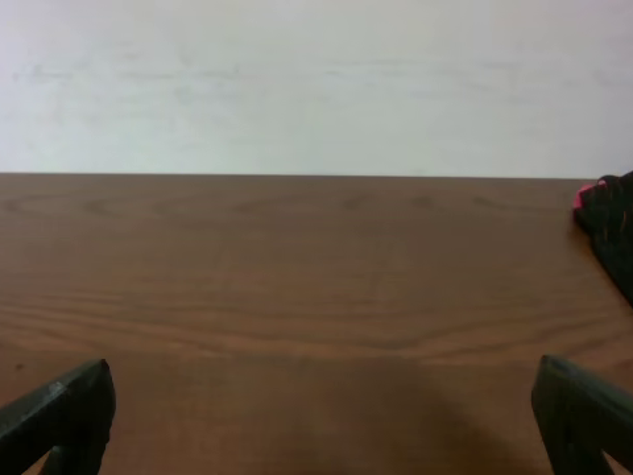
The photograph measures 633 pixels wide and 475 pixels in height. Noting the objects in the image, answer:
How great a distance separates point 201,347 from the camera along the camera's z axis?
33.2cm

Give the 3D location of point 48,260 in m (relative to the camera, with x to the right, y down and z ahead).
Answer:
(-0.275, 0.024, 0.437)

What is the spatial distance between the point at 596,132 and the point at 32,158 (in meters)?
0.792

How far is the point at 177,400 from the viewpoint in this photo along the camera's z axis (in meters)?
0.290

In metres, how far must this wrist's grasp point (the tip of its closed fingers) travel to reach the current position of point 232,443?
0.199

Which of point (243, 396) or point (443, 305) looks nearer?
point (243, 396)

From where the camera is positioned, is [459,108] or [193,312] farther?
[459,108]

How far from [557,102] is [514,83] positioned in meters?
0.062

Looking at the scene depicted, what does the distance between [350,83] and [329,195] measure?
146mm

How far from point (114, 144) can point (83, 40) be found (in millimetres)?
136

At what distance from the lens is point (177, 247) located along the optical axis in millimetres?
456

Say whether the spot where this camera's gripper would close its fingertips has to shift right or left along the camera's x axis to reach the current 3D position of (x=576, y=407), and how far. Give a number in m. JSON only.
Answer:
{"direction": "right", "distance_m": 0.049}

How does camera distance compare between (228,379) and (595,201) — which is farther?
(595,201)

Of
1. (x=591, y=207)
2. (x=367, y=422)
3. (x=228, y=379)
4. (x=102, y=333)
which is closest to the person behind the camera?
(x=367, y=422)

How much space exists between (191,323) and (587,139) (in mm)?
545

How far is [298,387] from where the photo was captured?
29.9 cm

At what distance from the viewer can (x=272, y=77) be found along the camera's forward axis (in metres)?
0.546

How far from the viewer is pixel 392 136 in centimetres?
57.7

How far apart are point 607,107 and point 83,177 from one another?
720 mm

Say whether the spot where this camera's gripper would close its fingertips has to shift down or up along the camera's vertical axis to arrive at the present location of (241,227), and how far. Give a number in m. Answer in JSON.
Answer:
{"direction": "up", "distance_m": 0.046}

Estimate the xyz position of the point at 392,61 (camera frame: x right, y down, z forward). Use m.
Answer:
(0.095, -0.219, 0.530)

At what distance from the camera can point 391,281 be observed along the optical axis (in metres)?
0.399

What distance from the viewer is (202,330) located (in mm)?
347

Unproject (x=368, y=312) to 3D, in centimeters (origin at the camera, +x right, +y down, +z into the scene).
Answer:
(4.4, 6.3, 36.5)

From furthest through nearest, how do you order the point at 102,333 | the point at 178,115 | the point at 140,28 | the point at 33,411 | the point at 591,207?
1. the point at 178,115
2. the point at 140,28
3. the point at 591,207
4. the point at 102,333
5. the point at 33,411

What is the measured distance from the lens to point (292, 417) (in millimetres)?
278

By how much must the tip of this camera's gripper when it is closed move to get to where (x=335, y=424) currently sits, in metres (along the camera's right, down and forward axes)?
(0.012, 0.085, 0.179)
